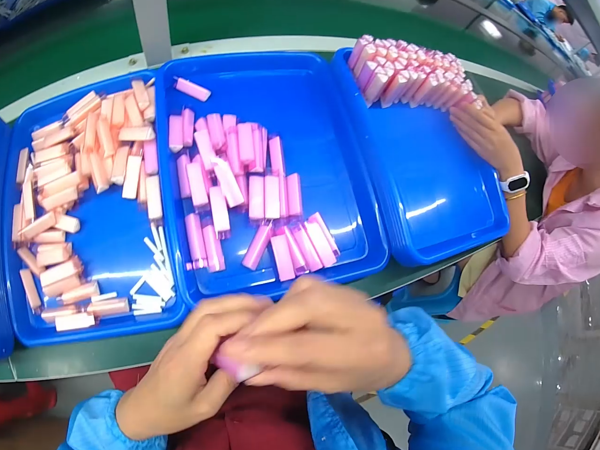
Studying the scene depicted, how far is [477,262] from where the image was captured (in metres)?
0.707

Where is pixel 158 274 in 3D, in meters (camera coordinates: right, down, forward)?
(-0.154, 0.054, 0.283)

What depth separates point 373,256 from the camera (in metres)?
0.354

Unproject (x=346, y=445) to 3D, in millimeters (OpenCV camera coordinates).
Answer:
(43, 186, 188)

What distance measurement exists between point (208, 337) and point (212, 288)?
12.7cm

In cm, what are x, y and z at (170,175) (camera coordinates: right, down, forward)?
(-14.3, -5.6, 29.1)

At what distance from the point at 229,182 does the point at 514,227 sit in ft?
1.585

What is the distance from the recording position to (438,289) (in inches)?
42.21

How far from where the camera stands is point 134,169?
283mm

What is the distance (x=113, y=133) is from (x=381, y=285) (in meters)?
0.398

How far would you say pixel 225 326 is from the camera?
0.180m

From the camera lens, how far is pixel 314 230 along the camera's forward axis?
0.329 metres

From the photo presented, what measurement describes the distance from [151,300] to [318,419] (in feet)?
0.714

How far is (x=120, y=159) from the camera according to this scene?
280 mm

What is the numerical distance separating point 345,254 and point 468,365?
0.198 m

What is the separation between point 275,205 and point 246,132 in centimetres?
9.2

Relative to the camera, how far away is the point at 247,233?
1.036 ft

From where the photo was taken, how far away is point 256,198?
0.320 m
